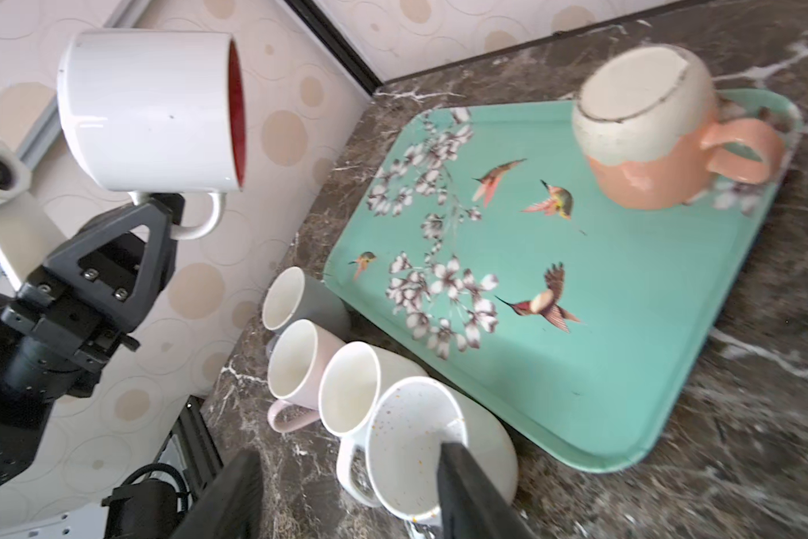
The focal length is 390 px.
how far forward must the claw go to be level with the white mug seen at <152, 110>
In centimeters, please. 14.1
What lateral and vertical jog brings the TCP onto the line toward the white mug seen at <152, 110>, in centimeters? 9.8 left and 5.7 up
